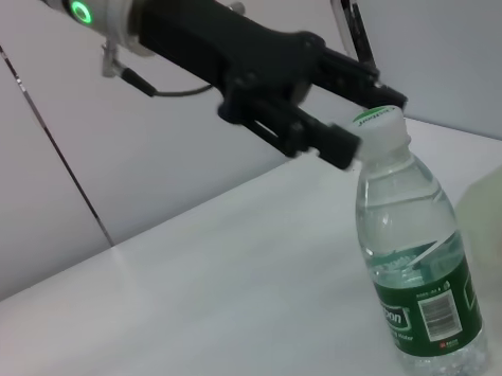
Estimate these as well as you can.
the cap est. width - 25 mm
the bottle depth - 368 mm
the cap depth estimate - 347 mm
